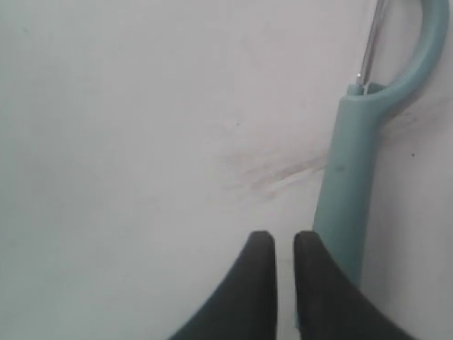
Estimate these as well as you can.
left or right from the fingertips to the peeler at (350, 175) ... Right
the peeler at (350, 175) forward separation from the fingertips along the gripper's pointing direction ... 0.054 meters
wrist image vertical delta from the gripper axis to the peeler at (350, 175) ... Up by 0.004 meters
